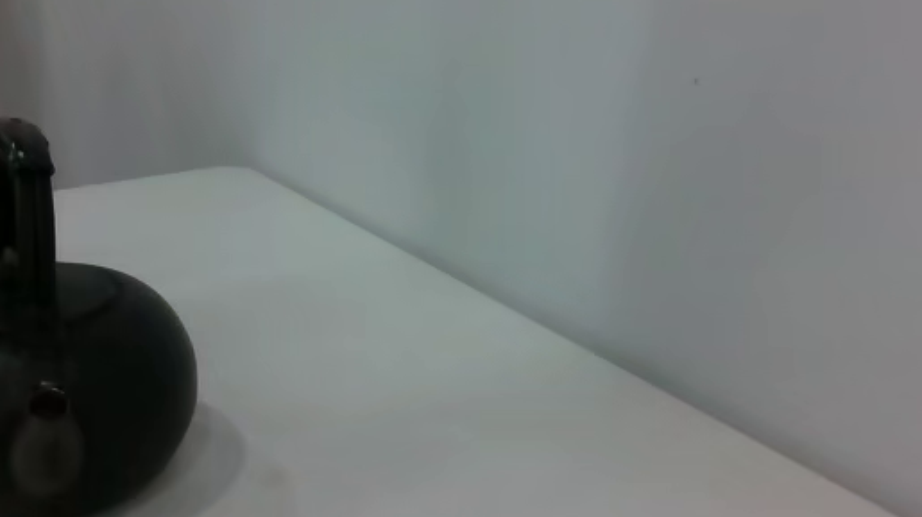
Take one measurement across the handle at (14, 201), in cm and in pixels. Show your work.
True size ≈ 6.7 cm
Opposite edges: (14, 118), (14, 290)
Size in pixels = 290 - 118 = 172 px
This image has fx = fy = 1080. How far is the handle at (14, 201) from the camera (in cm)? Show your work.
Depth = focal length × true size / size in pixels = 1080 × 6.7 / 172 = 42.1 cm
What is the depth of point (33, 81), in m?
1.257
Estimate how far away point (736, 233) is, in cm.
50.0
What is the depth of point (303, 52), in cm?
76.7
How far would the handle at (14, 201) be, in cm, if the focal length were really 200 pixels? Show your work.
Depth = focal length × true size / size in pixels = 200 × 6.7 / 172 = 7.8 cm
